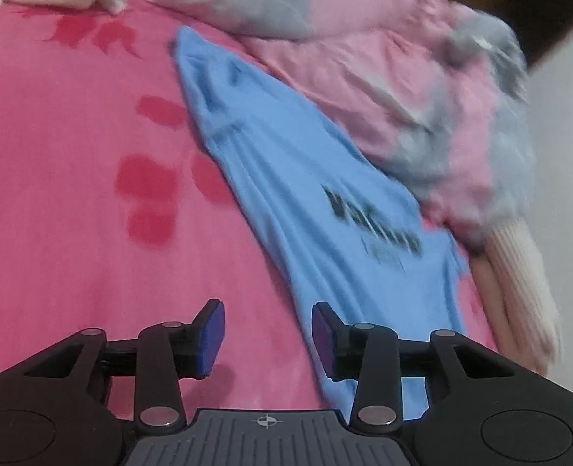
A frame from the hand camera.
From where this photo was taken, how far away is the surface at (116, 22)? 12.0 inches
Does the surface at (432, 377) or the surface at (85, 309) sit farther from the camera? The surface at (85, 309)
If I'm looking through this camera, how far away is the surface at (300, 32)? 19.7 inches
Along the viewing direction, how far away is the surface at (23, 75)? 7.4 inches
